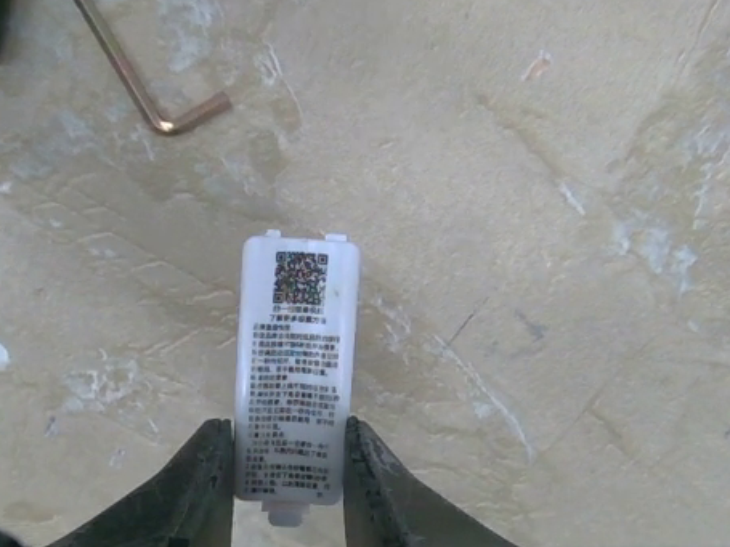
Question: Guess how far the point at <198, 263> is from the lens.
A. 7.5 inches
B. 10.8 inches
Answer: A

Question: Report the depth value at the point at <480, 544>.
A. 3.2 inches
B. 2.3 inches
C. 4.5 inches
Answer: A

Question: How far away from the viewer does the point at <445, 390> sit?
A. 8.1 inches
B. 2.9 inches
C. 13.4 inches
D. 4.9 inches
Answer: A

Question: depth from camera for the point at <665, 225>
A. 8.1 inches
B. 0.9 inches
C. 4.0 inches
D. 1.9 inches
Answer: A

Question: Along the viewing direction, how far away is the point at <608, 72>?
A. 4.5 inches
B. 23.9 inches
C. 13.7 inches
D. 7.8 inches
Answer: D

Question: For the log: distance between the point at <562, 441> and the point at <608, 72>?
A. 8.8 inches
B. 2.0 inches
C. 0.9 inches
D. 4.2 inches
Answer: D

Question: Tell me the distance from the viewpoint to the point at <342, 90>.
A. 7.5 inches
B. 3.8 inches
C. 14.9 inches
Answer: A

